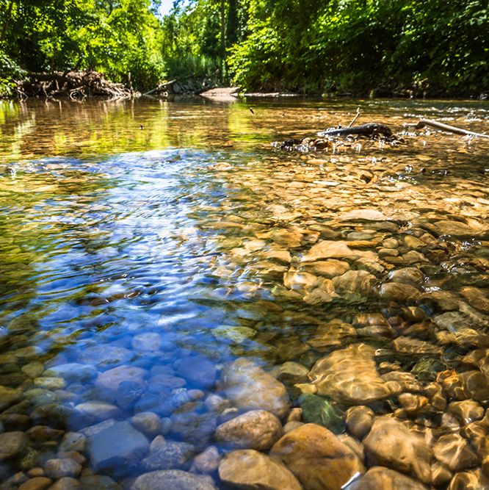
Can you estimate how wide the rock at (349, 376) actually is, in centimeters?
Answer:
roughly 22 centimeters
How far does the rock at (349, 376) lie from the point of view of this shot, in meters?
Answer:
roughly 1.49 meters
